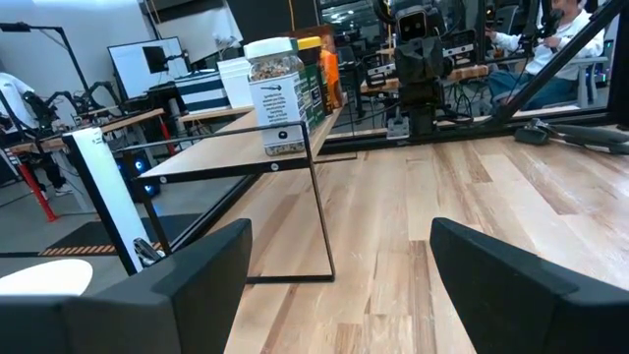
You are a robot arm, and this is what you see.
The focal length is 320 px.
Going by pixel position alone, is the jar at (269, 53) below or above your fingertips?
Above.
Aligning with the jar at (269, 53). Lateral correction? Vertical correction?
Left 5.4 centimeters; up 6.5 centimeters.
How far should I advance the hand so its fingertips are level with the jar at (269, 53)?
21.4 centimeters.
